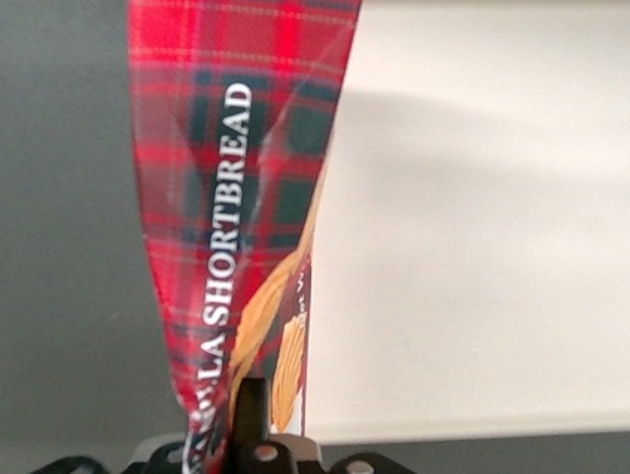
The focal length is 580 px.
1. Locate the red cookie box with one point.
(240, 197)
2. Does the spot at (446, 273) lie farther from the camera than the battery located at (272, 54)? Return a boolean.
battery not found
